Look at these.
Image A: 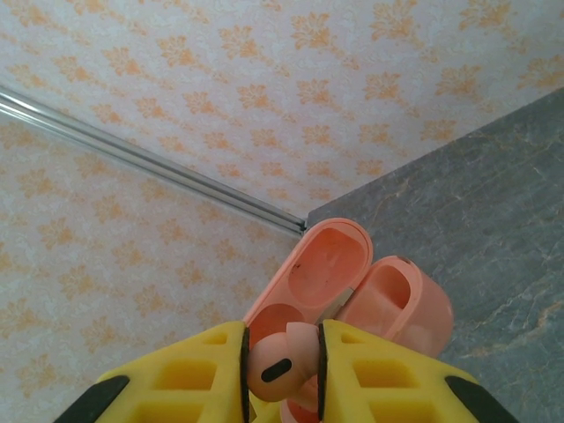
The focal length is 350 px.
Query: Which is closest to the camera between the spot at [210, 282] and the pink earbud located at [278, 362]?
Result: The pink earbud located at [278, 362].
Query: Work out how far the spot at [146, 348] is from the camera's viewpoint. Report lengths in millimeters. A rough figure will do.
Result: 614 mm.
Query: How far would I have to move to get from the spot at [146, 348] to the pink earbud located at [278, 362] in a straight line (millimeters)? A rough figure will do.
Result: 626 mm.
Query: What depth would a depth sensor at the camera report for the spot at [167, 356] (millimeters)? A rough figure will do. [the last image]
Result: 70 mm.
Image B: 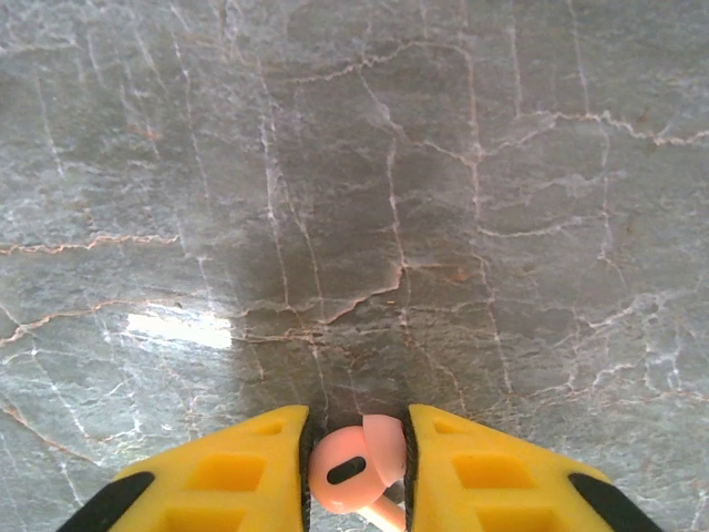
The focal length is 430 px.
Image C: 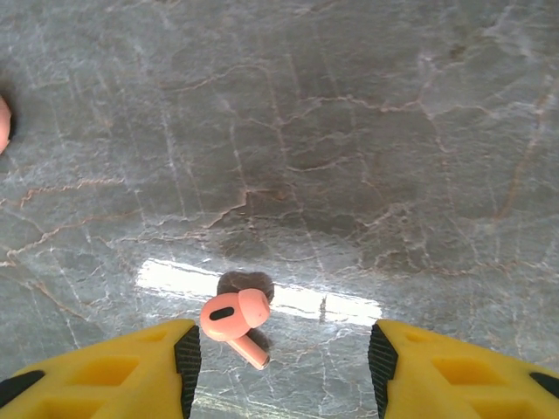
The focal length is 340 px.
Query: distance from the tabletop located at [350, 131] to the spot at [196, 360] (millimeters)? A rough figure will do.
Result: 78 mm.
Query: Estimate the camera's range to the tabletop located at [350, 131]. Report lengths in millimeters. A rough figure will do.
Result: 100 mm.
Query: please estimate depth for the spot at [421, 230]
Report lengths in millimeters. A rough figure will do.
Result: 106 mm.
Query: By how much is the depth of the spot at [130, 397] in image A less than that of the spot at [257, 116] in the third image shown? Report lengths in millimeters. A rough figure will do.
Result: 45 mm.
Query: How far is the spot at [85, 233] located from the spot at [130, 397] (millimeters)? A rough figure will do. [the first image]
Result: 650 mm.
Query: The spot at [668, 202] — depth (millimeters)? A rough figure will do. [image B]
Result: 75 mm.
